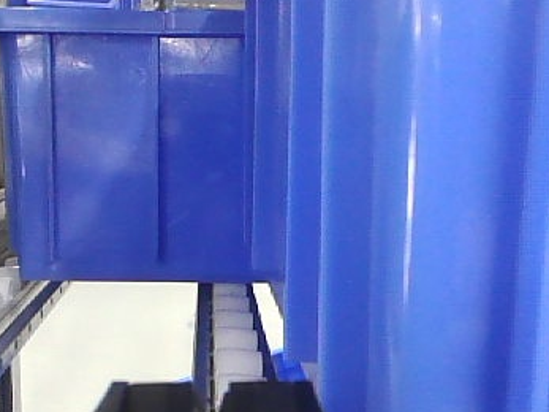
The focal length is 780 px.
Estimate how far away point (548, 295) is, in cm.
15.9
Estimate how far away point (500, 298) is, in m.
0.165
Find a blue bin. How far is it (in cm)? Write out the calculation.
Position in the image: (128, 127)
Endpoints: (112, 11), (132, 280)
Size in the image = √((132 - 112)² + (280 - 11)²) = 270 px
Actual size ≈ 17.9 cm
Depth = focal length × actual size / size in the image = 780 × 17.9 / 270 = 51.7 cm
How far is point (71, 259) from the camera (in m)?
0.539
